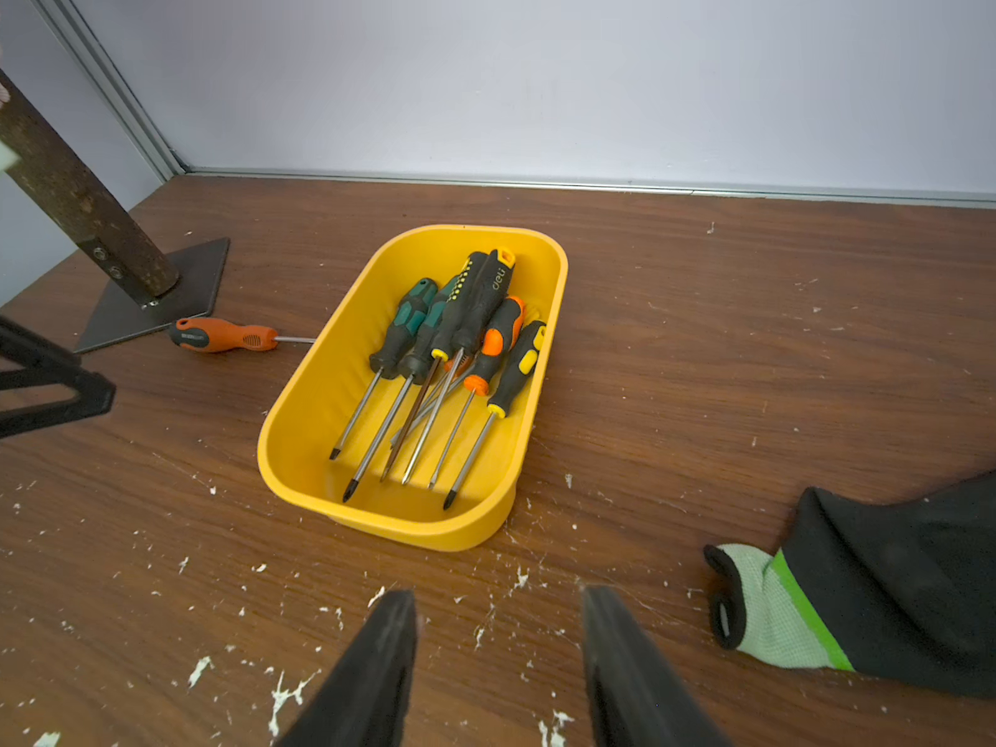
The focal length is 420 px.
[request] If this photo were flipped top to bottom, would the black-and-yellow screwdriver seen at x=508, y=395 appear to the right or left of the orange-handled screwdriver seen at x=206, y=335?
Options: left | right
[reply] right
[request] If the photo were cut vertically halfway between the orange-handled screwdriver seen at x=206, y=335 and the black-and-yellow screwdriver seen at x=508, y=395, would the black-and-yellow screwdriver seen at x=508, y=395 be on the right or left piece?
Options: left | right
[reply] right
